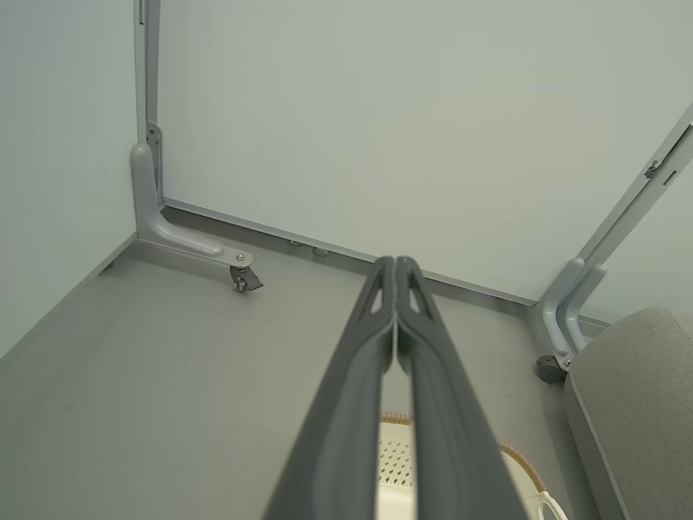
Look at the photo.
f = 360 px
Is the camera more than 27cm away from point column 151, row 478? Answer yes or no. Yes.
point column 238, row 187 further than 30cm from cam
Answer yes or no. Yes.
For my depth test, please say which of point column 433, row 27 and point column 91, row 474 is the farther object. Point column 433, row 27.
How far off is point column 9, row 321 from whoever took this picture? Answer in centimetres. 46.1cm.
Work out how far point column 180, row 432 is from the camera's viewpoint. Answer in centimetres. 53.7cm.
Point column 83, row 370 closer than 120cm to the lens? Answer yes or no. Yes.
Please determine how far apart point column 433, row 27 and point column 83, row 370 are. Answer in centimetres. 77.6cm.
